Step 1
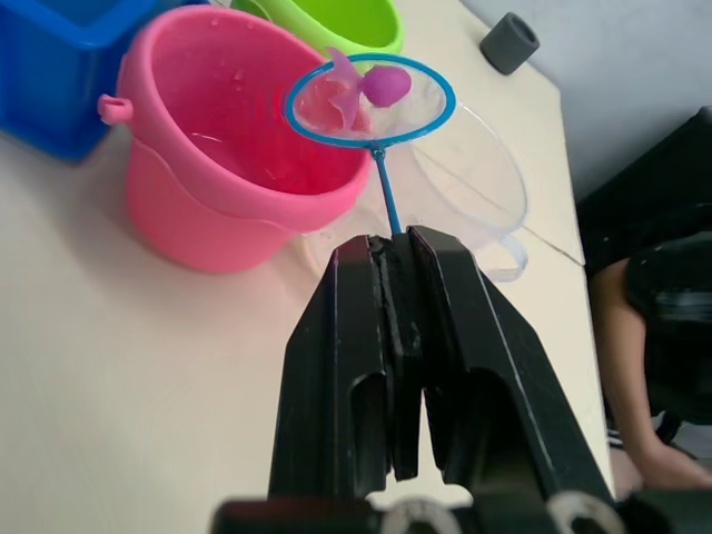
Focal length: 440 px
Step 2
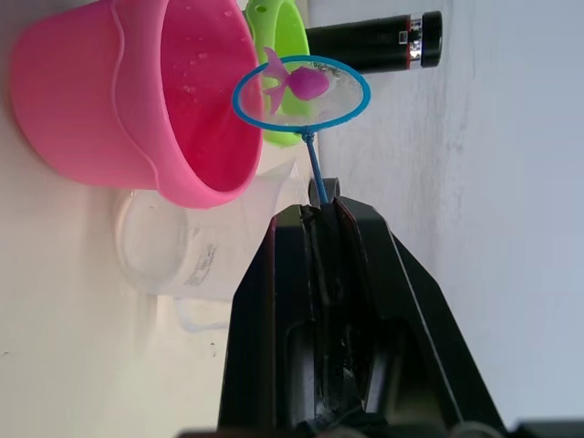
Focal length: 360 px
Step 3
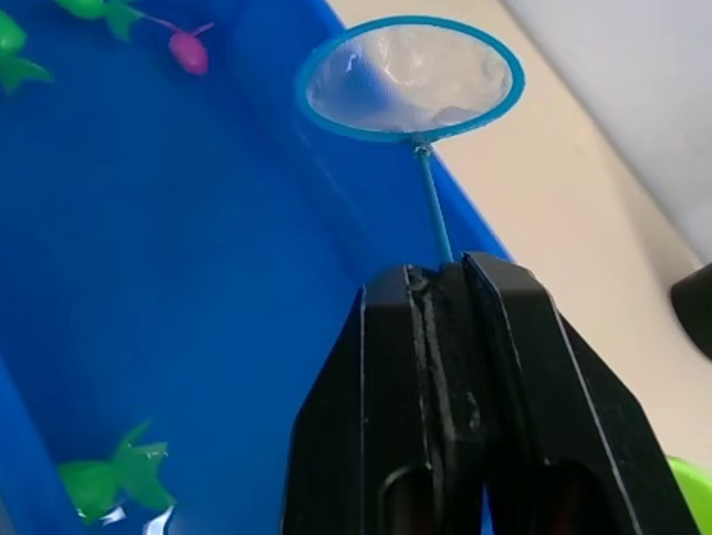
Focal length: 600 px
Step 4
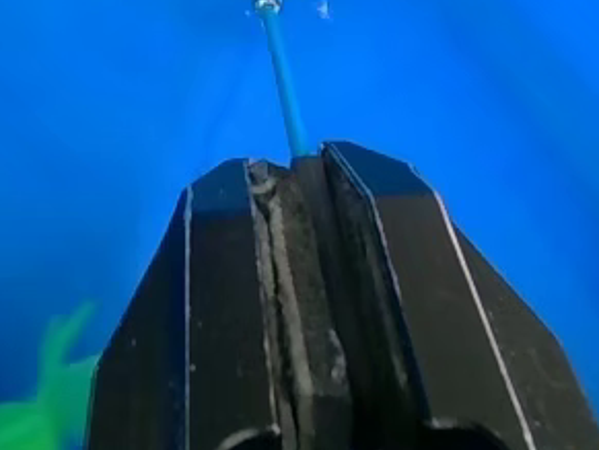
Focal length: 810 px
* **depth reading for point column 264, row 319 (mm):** 63
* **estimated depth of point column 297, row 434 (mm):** 63
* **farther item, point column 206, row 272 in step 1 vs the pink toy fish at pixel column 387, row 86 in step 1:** point column 206, row 272 in step 1
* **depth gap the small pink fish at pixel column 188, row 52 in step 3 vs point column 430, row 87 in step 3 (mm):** 80
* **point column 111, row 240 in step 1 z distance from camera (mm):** 221
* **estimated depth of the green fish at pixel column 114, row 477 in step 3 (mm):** 175
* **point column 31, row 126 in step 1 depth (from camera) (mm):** 211
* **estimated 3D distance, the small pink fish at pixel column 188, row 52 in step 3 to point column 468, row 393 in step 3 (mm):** 256
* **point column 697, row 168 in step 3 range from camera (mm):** 584
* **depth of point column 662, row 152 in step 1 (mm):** 790
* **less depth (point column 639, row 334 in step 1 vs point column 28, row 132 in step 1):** point column 28, row 132 in step 1
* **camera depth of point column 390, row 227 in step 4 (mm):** 71
